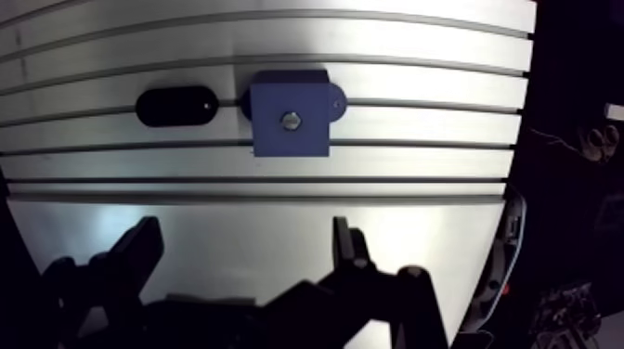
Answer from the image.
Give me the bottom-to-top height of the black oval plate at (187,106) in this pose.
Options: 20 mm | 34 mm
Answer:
20 mm
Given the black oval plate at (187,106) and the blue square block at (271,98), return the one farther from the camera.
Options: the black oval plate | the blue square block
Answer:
the black oval plate
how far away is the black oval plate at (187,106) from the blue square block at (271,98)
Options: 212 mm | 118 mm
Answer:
118 mm
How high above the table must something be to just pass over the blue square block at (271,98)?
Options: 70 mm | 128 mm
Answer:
70 mm
